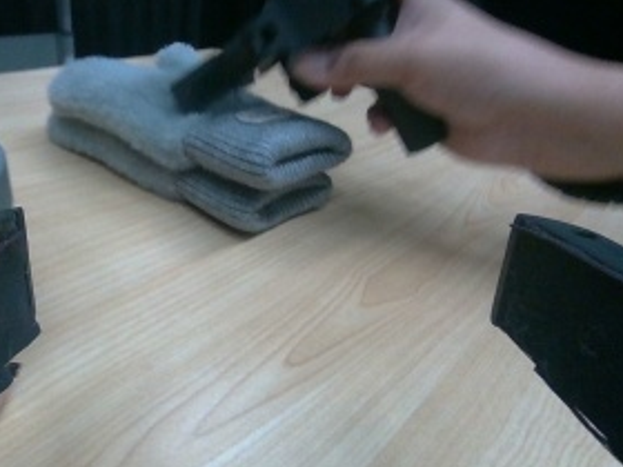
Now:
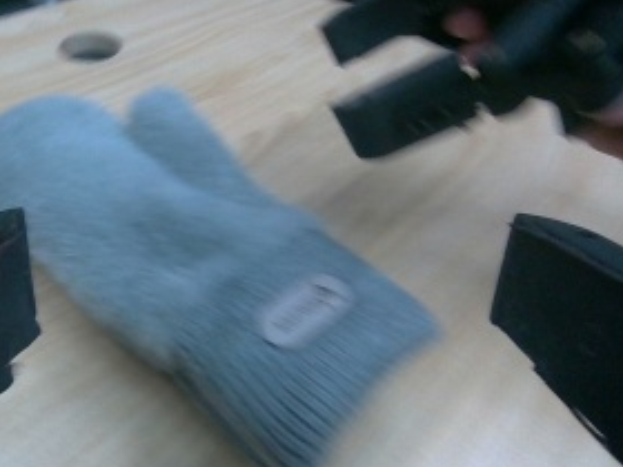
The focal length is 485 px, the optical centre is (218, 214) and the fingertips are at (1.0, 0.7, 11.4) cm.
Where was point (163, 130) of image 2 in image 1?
[176, 65]
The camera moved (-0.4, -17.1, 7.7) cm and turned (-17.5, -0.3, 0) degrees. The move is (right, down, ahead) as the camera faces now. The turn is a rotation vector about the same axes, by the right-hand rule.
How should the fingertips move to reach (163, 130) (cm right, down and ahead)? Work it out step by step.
In image 1: (176, 65)
Lens distortion: small
Corrected for the turn = (176, 65) rotated by (17.5, 0.3, 0) degrees = (172, -120)
Disparity in y = -120 - 130 = -250 px
Pixels from centre = -120 - 214 = -334 px
Depth = (focal length × move down - pixels from centre × move ahead) / disparity = (485 × (-17.1) - (-334) × 7.7) / (-250) = (-8293.5 - (-2571.8)) / (-250) = -5721.7 / (-250) = 22.9 cm
Right of the camera = (x - centre x) × depth / focal length = (163 - 218) × 22.9 / 485 = -2.6 cm
Down from the camera = (y - centre y) × depth / focal length = (130 - 214) × 22.9 / 485 = -4.0 cm
Offset = (right, down, depth) - fingertips = (-2.6, -4.0, 22.9) - (1.0, 0.7, 11.4) = (-3.6, -4.7, 11.5) cm
Between the fingers? no
